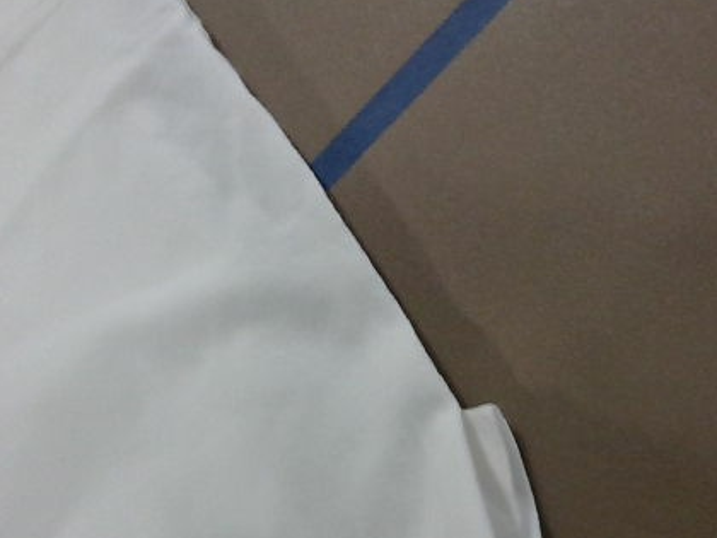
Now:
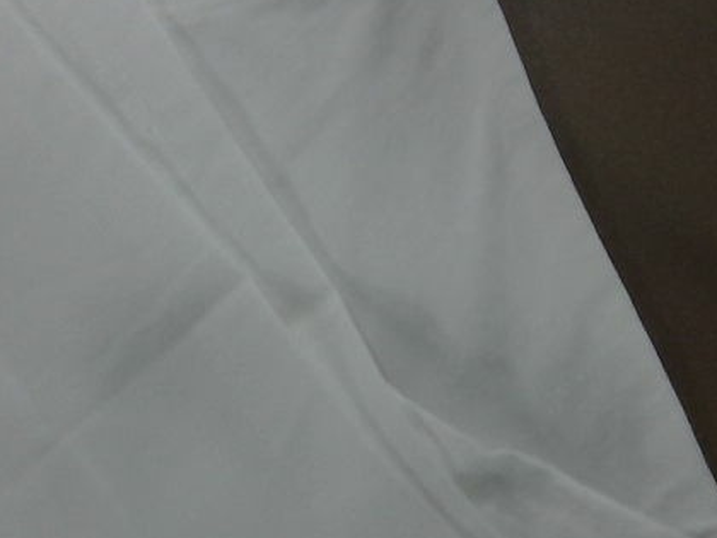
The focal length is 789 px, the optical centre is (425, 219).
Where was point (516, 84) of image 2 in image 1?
out of view
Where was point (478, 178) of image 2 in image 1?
out of view
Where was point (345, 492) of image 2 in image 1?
out of view
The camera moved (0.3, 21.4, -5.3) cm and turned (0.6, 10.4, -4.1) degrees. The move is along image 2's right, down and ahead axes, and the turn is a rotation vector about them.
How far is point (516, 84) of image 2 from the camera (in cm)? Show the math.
In image 1: out of view, so can't triangulate
Depth by eye: about 19.7 cm
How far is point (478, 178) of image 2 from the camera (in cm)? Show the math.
In image 1: out of view, so can't triangulate
Depth by eye: about 19.3 cm
